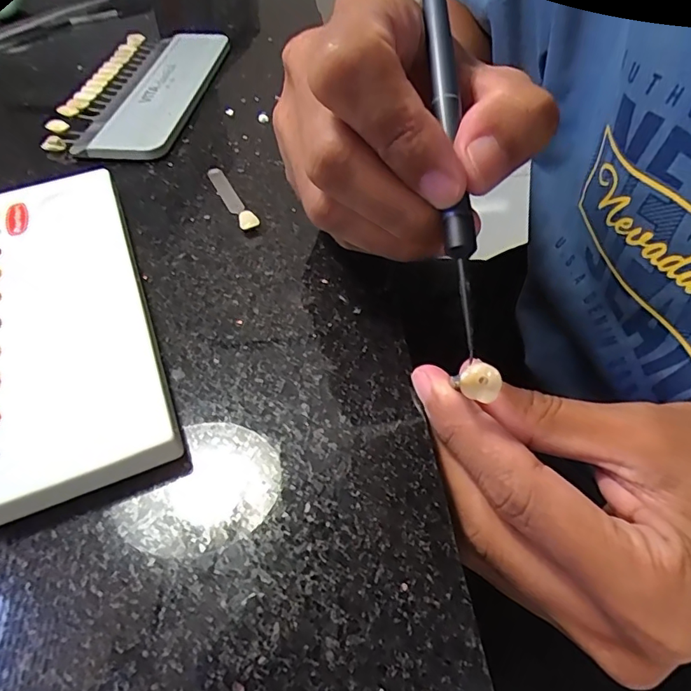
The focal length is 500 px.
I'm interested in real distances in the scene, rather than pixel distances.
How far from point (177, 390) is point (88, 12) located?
38.2 cm

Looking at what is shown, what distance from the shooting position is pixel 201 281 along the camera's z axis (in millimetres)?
196

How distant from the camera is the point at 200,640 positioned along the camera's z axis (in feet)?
0.388

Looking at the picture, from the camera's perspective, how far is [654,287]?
9.81 inches

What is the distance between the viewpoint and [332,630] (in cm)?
11.9

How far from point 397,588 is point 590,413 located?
3.10 inches

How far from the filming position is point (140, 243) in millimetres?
210

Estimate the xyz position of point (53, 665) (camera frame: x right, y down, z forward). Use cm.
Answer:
(-6.8, 7.4, 11.6)

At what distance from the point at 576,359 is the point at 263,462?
0.743ft

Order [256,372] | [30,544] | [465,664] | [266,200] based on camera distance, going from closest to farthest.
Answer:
[465,664] → [30,544] → [256,372] → [266,200]

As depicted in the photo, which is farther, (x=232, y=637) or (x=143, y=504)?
(x=143, y=504)

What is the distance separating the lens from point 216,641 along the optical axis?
0.388ft

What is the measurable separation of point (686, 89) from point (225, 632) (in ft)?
0.837

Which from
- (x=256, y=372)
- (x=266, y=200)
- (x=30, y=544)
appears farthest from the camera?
(x=266, y=200)

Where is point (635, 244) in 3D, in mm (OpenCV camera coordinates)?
(144, -50, 248)

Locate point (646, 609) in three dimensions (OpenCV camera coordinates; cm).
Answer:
(7.1, 6.2, 11.8)

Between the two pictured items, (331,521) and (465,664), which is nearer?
(465,664)

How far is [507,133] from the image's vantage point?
13.6cm

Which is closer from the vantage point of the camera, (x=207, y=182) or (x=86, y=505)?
(x=86, y=505)

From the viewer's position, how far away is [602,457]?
5.84 inches

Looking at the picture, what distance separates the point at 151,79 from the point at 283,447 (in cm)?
26.1

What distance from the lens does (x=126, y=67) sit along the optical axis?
31.3 cm

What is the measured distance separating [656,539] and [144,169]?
0.833ft
